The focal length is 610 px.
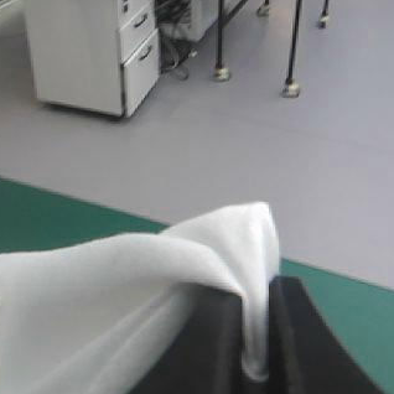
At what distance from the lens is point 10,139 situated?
8.449ft

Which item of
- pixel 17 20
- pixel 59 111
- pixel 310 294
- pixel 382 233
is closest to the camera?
pixel 310 294

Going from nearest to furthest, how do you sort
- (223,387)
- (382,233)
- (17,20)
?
(223,387), (382,233), (17,20)

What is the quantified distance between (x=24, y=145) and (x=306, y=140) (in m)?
1.176

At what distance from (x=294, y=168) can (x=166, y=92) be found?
2.670ft

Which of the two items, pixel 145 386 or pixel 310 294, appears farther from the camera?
pixel 310 294

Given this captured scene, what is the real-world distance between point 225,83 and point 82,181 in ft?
3.316

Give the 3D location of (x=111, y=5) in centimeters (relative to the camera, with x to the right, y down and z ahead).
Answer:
(-33.0, -73.7, 235.3)

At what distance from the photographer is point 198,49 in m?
3.351

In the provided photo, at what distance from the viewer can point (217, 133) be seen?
266.4 cm

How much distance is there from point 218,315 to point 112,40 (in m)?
2.459

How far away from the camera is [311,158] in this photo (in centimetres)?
252.3

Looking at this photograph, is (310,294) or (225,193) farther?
(225,193)

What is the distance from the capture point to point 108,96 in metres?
2.633

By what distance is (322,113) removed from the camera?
110.74 inches

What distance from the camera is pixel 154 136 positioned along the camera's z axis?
8.606 ft

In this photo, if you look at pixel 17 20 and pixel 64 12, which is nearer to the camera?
pixel 64 12

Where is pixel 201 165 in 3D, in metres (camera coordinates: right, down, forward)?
(0.017, -0.127, 2.463)

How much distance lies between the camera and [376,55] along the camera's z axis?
3.319 metres

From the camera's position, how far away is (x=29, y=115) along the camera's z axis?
2.725 metres

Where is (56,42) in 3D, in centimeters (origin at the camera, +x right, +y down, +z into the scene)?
(-57.4, -63.4, 253.8)

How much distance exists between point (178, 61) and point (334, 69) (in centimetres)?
82.0

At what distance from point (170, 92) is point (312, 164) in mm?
841
